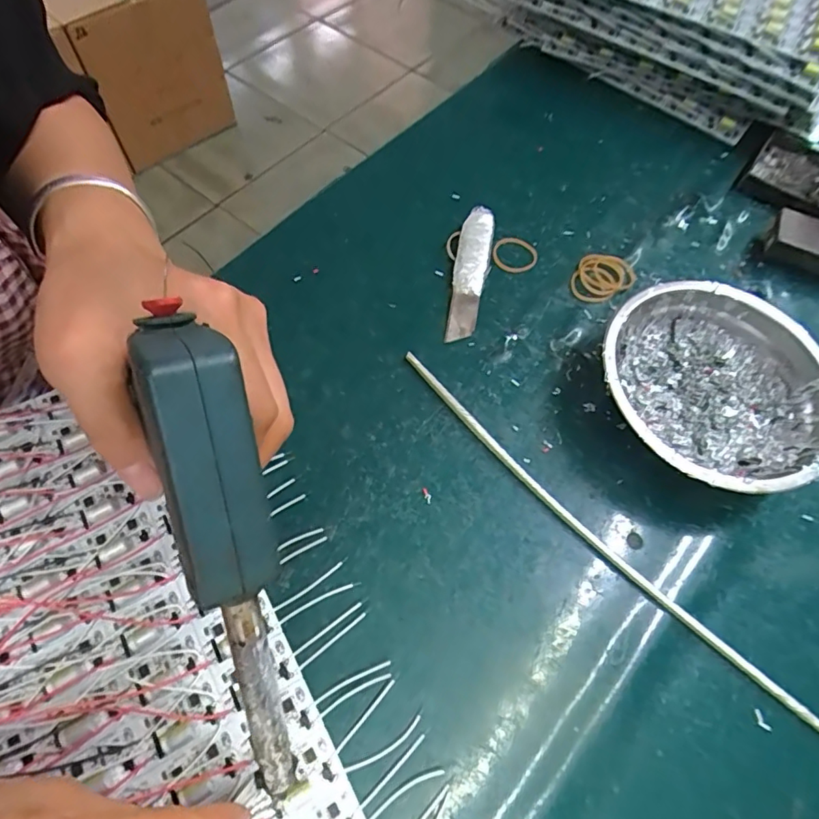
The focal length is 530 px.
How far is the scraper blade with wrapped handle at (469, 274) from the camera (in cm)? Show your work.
Edge pixels: (480, 205), (458, 340)
Real span ≈ 9.1 cm
Apparent span = √((480 - 458)² + (340 - 205)²) = 137 px
Distance = focal length · real span / apparent span = 530 · 9.1 / 137 = 35.2 cm
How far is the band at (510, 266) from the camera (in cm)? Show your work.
Edge pixels: (491, 255), (538, 255)
Real span ≈ 3.2 cm
Apparent span = 538 - 491 = 47 px
Distance = focal length · real span / apparent span = 530 · 3.2 / 47 = 36.1 cm
